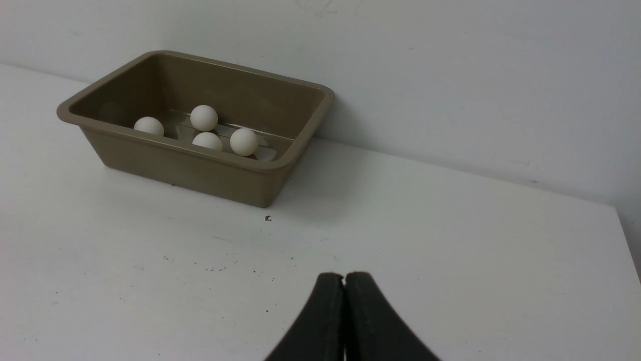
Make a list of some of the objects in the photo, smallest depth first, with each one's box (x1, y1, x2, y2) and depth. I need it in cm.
white ball: [192, 132, 222, 151], 62.8 cm
white ball: [230, 128, 258, 156], 63.8 cm
white ball: [134, 116, 164, 136], 63.8 cm
white ball: [190, 105, 218, 132], 67.4 cm
brown plastic bin: [57, 51, 335, 207], 67.8 cm

